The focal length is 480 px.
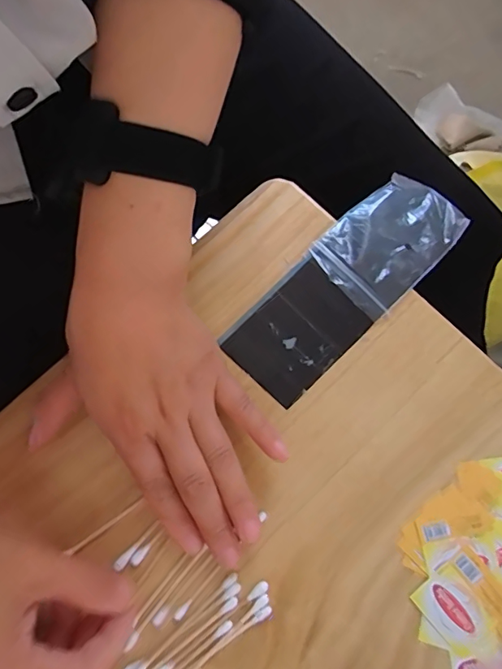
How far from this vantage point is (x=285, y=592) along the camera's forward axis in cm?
25.9

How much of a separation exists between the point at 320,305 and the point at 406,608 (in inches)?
6.94

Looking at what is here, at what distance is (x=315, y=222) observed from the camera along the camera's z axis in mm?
311

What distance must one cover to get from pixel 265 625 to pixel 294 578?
2.8 centimetres

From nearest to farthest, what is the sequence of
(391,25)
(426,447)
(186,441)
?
1. (186,441)
2. (426,447)
3. (391,25)

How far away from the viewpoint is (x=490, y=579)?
25.9cm

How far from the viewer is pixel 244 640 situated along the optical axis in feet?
0.83

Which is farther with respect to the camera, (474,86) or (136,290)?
(474,86)

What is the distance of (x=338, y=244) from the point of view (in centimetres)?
30.6

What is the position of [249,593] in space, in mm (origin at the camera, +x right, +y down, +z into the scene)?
(-1, 140, 257)

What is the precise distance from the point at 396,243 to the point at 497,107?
0.91 meters

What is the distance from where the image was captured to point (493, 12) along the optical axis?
0.98 metres

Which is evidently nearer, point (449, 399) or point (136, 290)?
point (136, 290)

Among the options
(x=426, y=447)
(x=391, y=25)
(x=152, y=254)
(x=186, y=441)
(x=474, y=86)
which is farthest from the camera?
(x=391, y=25)

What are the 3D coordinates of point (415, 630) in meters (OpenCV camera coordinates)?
(0.088, 0.159, 0.255)

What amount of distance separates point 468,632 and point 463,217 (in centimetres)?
24.9

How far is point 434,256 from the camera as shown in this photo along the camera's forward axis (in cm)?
30.7

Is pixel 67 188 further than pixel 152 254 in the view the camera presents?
Yes

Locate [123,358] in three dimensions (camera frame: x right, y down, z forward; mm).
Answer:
(-63, 12, 235)

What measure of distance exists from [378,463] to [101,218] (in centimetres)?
19.9

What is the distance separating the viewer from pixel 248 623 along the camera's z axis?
0.828 ft

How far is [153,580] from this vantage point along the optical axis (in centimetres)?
25.7
